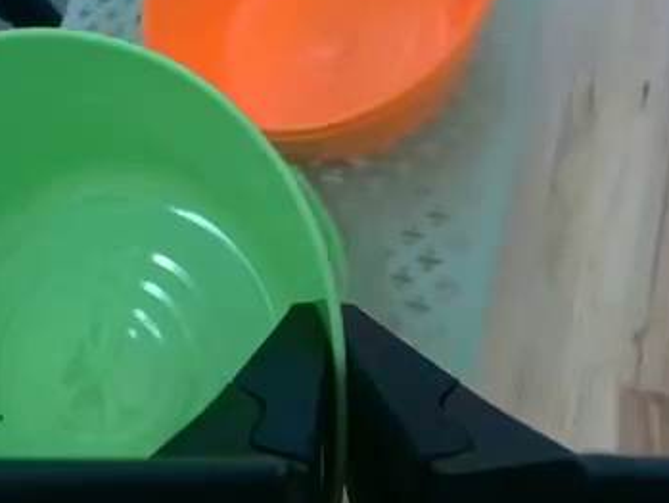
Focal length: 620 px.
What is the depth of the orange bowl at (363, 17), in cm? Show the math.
Real size ≈ 12.1 cm
Opposite edges: (144, 17), (485, 17)
Size in the image = 485 - 144 = 341 px
Depth = focal length × real size / size in the image = 620 × 12.1 / 341 = 22.0 cm
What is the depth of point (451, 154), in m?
0.360
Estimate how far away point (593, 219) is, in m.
0.323
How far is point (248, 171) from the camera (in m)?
0.125
